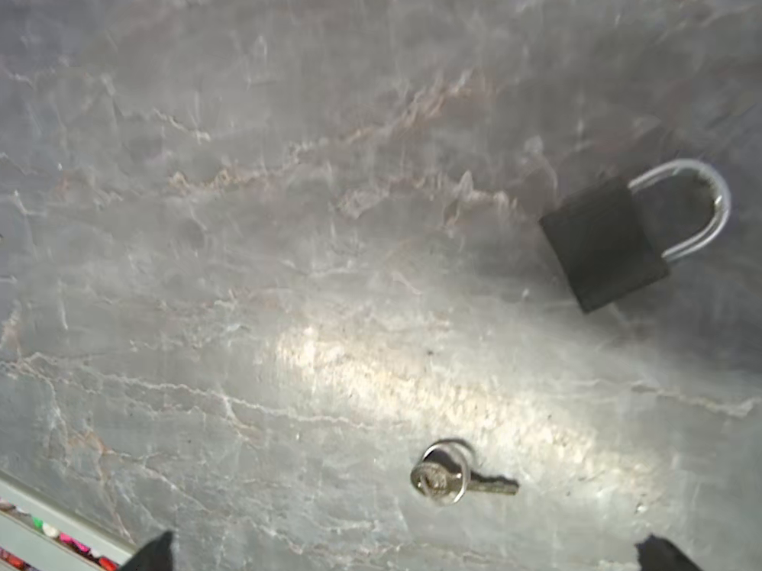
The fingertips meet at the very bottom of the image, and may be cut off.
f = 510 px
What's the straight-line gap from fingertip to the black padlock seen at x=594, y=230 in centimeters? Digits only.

10.6

